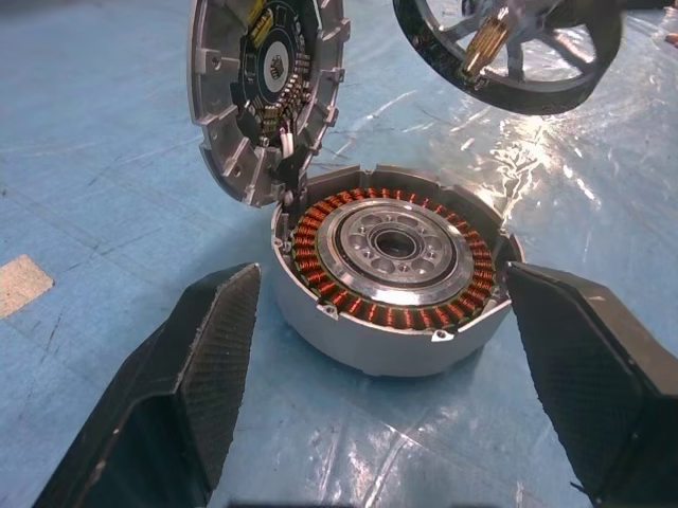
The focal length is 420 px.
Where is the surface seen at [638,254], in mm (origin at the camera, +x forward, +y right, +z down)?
(214, 156, 1)

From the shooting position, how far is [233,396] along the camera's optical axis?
0.274ft

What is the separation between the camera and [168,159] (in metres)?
0.23

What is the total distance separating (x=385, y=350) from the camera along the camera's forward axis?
4.96 inches

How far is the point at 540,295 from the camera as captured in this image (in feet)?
0.28

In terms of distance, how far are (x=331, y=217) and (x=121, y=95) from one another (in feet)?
0.68

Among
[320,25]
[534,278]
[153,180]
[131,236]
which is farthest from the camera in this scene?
[153,180]

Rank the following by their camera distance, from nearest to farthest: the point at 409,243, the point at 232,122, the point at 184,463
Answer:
the point at 184,463 < the point at 232,122 < the point at 409,243

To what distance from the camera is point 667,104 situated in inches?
14.74

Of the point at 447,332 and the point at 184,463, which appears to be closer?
the point at 184,463

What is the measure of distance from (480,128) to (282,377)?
0.780 feet

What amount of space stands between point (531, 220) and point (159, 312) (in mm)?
190

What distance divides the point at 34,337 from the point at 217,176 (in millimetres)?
94

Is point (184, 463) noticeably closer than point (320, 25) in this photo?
Yes

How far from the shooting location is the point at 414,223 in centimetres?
16.5

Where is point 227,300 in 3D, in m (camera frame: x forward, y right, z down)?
(0.081, -0.022, 0.009)

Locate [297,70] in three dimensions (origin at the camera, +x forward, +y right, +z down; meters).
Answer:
(0.136, -0.014, -0.060)

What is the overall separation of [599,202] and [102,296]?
0.26m

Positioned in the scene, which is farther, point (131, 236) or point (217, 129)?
point (131, 236)

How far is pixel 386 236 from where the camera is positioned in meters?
0.16

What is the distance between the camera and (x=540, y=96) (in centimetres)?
16.6

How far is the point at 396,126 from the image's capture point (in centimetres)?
28.9
